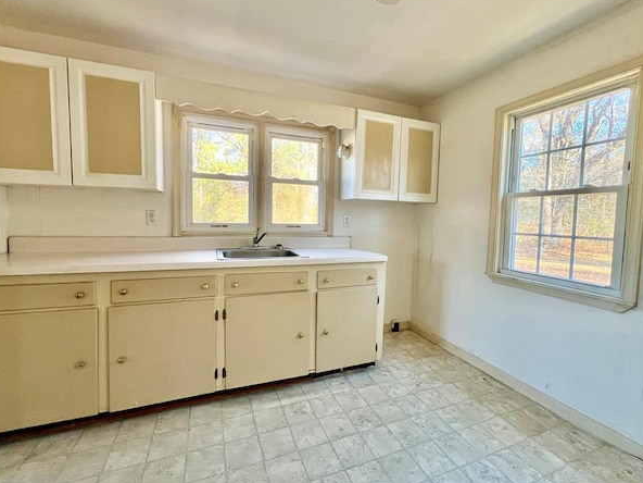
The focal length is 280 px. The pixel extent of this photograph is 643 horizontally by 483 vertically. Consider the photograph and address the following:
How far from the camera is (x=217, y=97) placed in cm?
198

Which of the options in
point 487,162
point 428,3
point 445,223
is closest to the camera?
point 428,3

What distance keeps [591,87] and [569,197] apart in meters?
0.64

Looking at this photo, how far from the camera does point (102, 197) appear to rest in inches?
80.0

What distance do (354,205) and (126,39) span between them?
216 centimetres

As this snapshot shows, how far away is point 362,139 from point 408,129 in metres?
0.52

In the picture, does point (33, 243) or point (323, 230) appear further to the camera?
point (323, 230)

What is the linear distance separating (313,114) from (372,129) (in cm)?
55

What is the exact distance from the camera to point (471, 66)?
2.19m

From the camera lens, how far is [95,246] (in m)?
2.02

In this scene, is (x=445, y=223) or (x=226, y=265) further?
(x=445, y=223)

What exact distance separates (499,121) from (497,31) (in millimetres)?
633

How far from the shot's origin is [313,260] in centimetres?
206

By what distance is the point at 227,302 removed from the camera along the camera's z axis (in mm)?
1869

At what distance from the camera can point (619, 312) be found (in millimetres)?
1565

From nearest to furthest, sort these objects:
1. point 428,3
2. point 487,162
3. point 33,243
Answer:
1. point 428,3
2. point 33,243
3. point 487,162

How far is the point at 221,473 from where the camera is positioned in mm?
1364

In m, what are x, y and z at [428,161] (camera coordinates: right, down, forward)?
(1.03, -0.77, 2.73)

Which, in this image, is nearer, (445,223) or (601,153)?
(601,153)

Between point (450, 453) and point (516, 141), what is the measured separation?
83.2 inches

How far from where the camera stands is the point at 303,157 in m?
2.64

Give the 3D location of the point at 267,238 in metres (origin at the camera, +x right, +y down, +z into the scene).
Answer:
(-0.49, -0.03, 2.53)

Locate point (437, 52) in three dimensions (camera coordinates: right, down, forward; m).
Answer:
(0.82, -1.34, 2.00)
